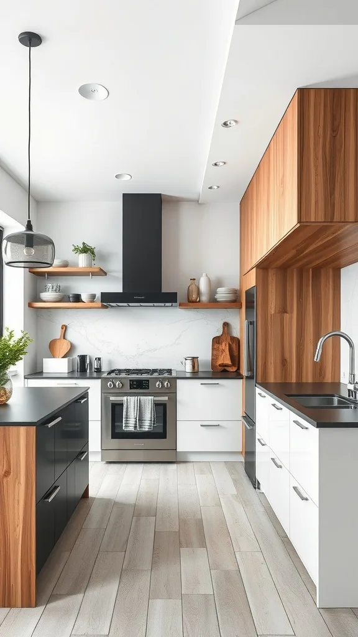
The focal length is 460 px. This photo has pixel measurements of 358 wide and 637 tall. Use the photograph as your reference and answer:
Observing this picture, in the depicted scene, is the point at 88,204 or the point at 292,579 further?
the point at 88,204

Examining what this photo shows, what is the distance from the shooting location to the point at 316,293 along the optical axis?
3643mm

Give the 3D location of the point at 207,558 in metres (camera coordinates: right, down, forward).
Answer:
(0.16, 1.32, 2.54)

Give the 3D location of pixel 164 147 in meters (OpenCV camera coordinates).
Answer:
(-0.11, -1.32, 3.56)

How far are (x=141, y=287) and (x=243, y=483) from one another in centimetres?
209

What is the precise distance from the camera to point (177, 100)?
2.84 m

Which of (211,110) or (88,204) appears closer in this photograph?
(211,110)

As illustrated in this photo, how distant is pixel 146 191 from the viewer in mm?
4715

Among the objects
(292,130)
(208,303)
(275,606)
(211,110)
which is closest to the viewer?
(275,606)

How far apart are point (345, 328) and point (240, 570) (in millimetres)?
1902

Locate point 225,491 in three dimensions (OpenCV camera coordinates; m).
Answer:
(0.37, 1.35, 3.61)

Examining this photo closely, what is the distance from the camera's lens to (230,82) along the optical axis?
7.64ft

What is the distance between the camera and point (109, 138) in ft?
11.2

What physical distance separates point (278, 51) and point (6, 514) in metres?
2.41

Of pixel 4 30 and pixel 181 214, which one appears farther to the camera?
pixel 181 214

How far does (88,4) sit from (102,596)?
2.67 metres

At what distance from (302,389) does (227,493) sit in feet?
3.46

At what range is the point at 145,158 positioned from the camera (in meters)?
3.80

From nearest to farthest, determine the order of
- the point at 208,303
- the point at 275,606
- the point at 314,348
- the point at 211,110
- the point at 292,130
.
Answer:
1. the point at 275,606
2. the point at 292,130
3. the point at 211,110
4. the point at 314,348
5. the point at 208,303

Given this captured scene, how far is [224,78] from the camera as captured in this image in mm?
2297

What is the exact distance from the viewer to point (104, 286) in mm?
5008

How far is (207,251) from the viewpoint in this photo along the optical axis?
16.4 ft

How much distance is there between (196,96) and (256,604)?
9.00 ft
